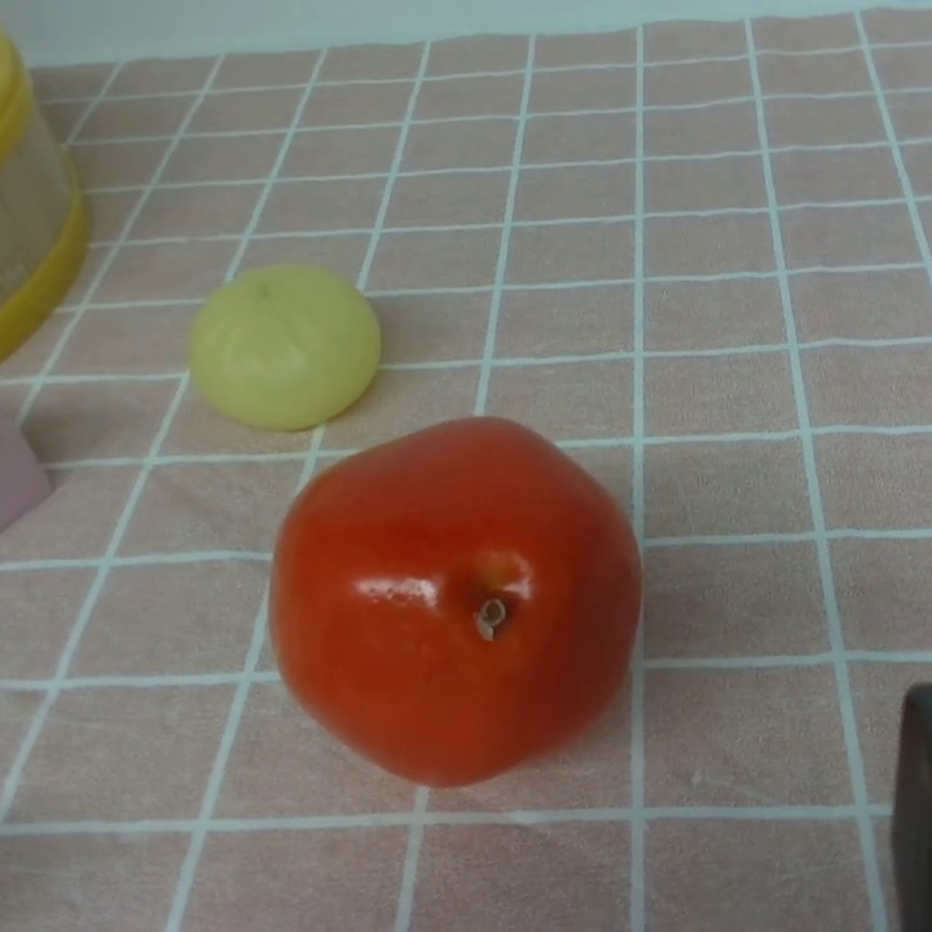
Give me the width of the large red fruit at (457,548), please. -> 3.0 in
